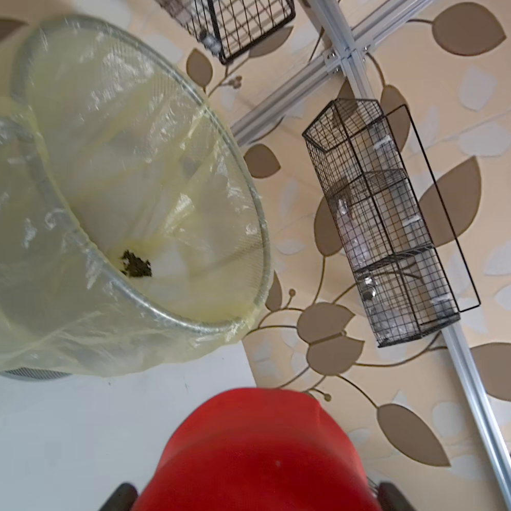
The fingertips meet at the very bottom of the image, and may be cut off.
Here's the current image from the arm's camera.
[INFO] measured fingertip distance to the red lid located at (256, 506): 2.5 centimetres
